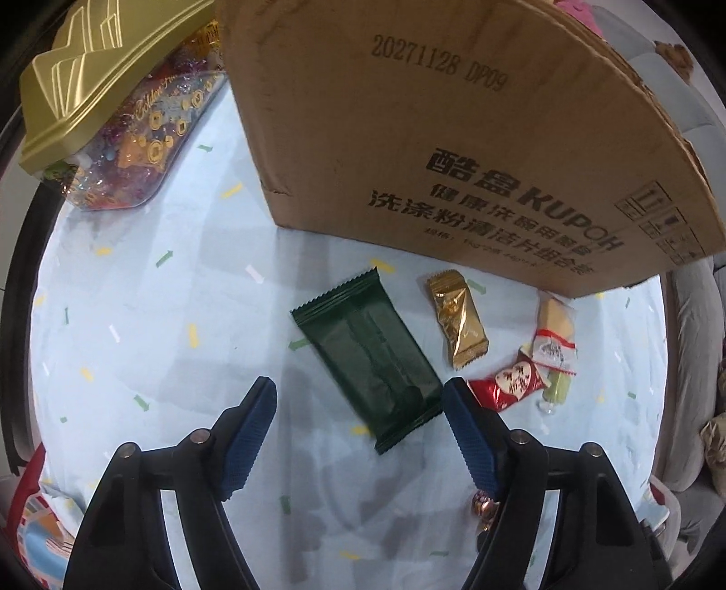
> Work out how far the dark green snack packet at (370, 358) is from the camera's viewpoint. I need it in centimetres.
I'd estimate 14.7 centimetres.
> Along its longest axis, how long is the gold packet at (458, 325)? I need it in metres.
Best guess, 0.058 metres.
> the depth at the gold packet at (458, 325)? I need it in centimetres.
Approximately 15.6 centimetres.
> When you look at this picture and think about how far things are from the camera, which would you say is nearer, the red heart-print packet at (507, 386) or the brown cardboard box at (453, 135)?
That would be the brown cardboard box.
